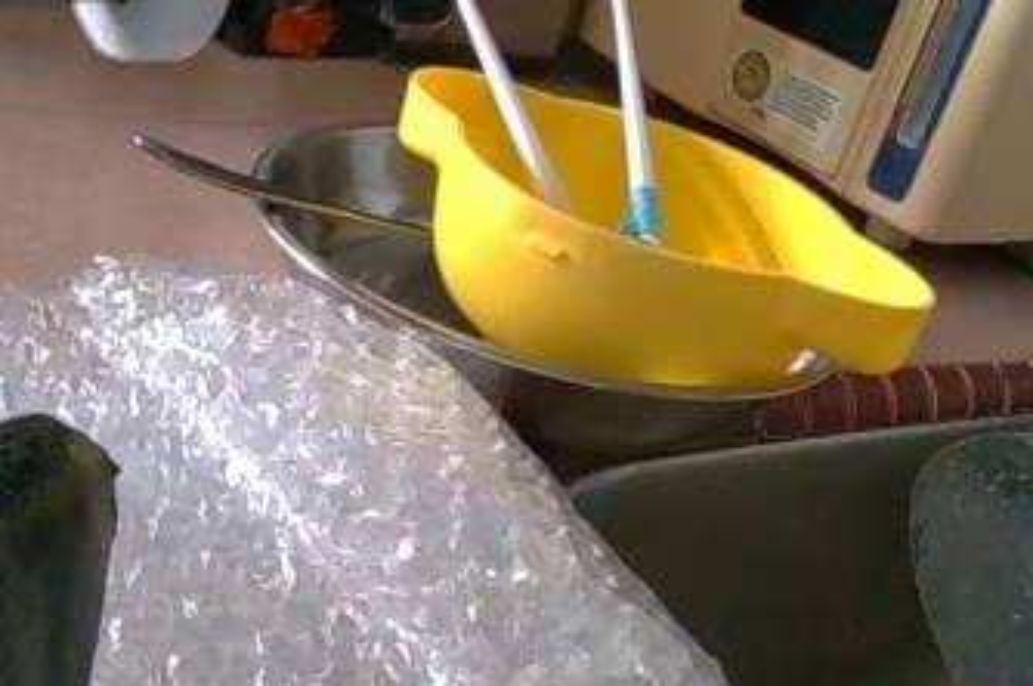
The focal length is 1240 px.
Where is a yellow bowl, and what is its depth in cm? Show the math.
Position in the image: (759, 282)
Edges: (437, 201), (923, 322)
Size in the image = sqrt((923 - 437)^2 + (322 - 201)^2) = 501 px
Real size ≈ 11.7 cm
Depth = focal length * real size / size in the image = 1240 * 11.7 / 501 = 29.0 cm
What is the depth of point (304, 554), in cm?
21.2
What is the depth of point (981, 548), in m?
0.090
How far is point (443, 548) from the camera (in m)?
0.218
